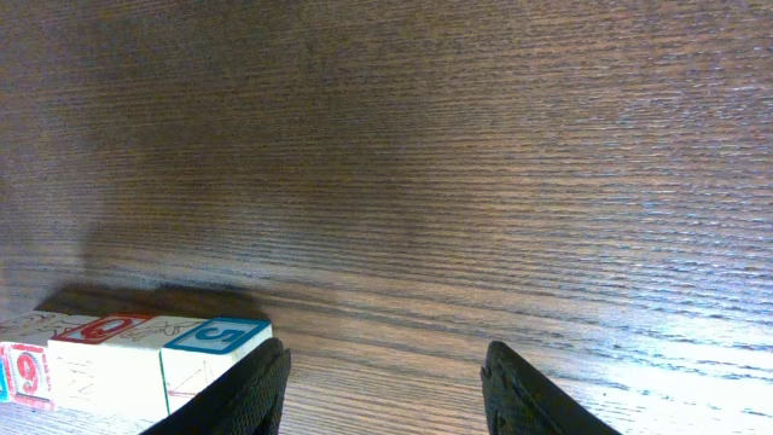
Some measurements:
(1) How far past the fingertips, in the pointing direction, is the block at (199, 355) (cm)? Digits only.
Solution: 3.3
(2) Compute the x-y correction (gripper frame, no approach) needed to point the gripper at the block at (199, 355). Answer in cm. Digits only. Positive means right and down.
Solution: [-6.5, 3.1]
